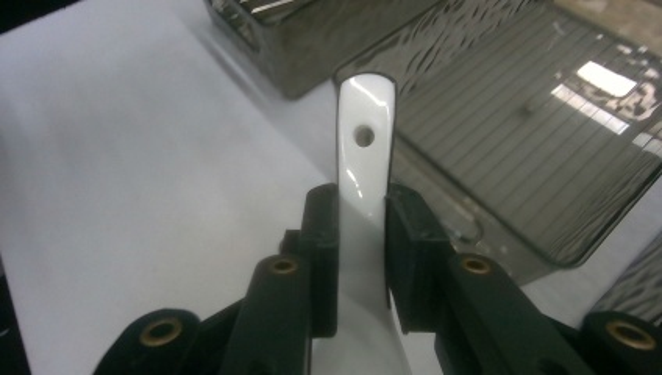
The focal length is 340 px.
[request] Could you figure out which of the spoon handle at (363, 180) and point (445, 86) is farther away?
[A] the spoon handle at (363, 180) [B] point (445, 86)
[reply] B
[request] What depth does the camera see point (359, 327) at?
[A] 2.1 inches [B] 5.7 inches [C] 3.5 inches
[reply] C
[request] If I'm looking through this camera, how far away is point (39, 350)?
[A] 2.0 inches [B] 8.4 inches [C] 1.0 inches [D] 4.1 inches
[reply] B
[request] Tell me the distance between point (483, 214) and the spoon handle at (363, 180).
[A] 2.5 inches [B] 3.8 inches
[reply] B
[request] Between point (483, 214) and point (536, 46), what's closest to the camera?
[A] point (536, 46) [B] point (483, 214)
[reply] B
[request] Can you estimate how far point (381, 194) is from point (603, 61)?
[A] 27.2 inches [B] 12.2 inches [C] 18.2 inches
[reply] B
[request] Depth ordering question: point (381, 194) in front of point (603, 61) relative to the camera?
[A] No [B] Yes
[reply] B
[request] how far between point (359, 327) and point (39, 350)
[A] 15.0 inches [B] 9.4 inches [C] 5.8 inches [D] 3.6 inches
[reply] B
